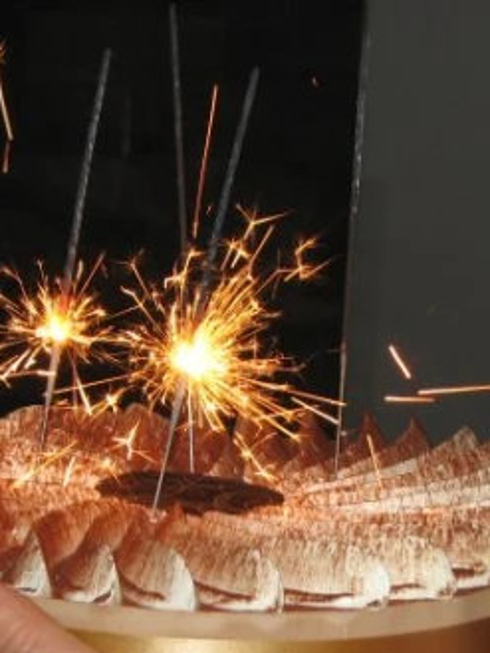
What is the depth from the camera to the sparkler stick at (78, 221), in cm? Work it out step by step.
Edge pixels: (106, 50), (43, 443)
Real size parallel to the image plane ~ 21.6 cm
Size in the image = sqrt((106 - 43)**2 + (443 - 50)**2) = 398 px
Focal length ~ 1850 px
Distance from the camera = focal length * real size / size in the image = 1850 * 21.6 / 398 = 100.4 cm
